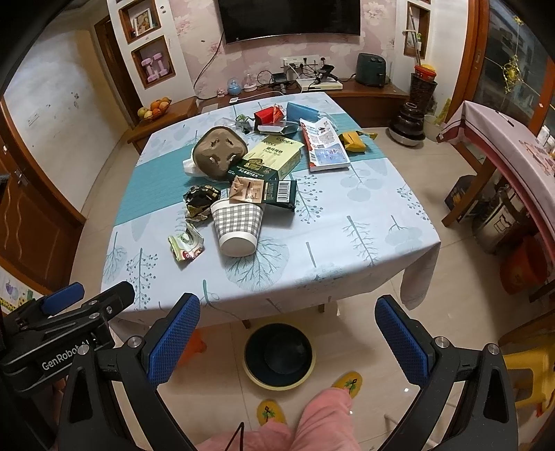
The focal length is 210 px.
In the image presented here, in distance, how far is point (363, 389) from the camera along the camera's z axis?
0.695m

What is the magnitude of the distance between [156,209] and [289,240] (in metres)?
0.299

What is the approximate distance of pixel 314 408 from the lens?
0.552 m

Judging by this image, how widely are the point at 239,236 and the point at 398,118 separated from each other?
1.787m

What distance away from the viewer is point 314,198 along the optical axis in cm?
36.6

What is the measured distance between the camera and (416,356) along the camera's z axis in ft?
0.201

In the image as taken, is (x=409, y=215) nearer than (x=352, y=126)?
Yes

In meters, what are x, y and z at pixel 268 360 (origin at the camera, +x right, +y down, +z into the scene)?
(-0.074, 0.509, 0.775)

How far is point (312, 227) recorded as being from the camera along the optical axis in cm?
33.5

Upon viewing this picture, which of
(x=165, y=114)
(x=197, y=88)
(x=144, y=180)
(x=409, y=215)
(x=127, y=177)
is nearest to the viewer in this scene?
(x=409, y=215)

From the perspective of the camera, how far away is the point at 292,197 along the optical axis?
1.006 ft

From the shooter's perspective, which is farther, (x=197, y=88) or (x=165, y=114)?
(x=197, y=88)

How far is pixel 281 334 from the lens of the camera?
31.12 inches

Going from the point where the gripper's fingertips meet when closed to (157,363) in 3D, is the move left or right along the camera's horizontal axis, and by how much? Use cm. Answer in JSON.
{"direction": "left", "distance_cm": 5.0}

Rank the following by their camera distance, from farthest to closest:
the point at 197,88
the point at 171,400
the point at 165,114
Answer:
the point at 197,88, the point at 165,114, the point at 171,400

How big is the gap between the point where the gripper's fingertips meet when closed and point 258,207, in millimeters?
212

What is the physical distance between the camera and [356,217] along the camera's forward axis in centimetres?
33.7

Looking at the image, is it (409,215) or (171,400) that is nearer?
(409,215)

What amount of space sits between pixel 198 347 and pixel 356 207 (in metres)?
0.883

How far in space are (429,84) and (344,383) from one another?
228.3 cm

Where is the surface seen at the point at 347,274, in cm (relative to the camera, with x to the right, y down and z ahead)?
(8.9, 5.3, 29.9)

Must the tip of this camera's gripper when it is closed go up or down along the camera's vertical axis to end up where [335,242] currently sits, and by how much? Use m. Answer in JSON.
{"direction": "up", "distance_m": 0.029}

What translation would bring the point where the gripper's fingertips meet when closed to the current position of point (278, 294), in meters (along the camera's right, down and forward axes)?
(-0.012, 0.045, 0.173)

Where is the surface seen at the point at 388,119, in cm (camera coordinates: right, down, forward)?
(91.6, -105.9, 154.1)

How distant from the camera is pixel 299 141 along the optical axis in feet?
1.511

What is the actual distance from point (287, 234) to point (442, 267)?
105.7 centimetres

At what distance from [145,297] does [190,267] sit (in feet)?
0.341
